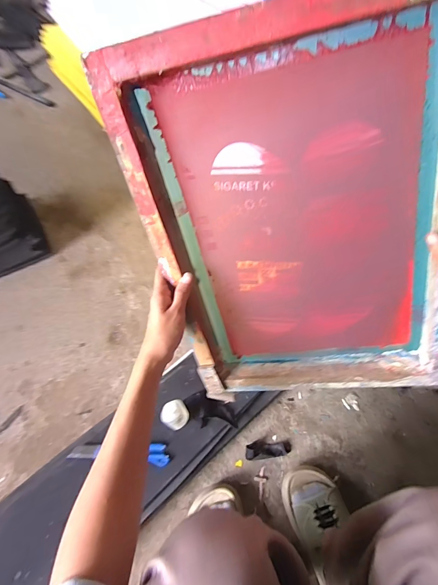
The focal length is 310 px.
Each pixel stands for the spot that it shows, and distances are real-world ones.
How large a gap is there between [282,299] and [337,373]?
136 mm

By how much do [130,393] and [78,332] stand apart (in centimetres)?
51.8

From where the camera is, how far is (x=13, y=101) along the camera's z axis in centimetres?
144.7

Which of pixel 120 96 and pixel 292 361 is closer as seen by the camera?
pixel 120 96

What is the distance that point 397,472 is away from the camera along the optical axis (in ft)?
1.988

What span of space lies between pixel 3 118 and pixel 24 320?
107.1 centimetres

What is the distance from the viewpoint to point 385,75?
0.256 metres

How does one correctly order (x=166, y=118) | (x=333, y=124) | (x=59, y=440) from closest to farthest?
(x=333, y=124)
(x=166, y=118)
(x=59, y=440)

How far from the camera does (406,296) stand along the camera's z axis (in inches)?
14.94

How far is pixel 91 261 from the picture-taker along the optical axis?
0.938 meters

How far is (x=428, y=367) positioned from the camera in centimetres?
39.2

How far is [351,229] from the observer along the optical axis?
354 millimetres

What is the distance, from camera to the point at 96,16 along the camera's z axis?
129.7 centimetres

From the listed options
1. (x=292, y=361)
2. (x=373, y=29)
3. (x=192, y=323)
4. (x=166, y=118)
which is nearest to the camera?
(x=373, y=29)

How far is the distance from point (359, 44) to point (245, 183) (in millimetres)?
168

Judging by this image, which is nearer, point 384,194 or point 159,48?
point 159,48

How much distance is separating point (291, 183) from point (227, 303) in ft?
0.630

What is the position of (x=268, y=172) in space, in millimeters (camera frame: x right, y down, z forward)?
(59, -136, 335)

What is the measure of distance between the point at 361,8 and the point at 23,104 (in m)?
1.676

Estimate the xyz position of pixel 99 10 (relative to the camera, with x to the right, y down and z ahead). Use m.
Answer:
(-0.490, -1.192, 1.287)

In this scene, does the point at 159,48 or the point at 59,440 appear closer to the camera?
the point at 159,48

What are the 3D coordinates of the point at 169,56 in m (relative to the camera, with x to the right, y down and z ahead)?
(-0.042, -0.211, 0.267)

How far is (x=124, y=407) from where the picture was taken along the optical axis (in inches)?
13.90
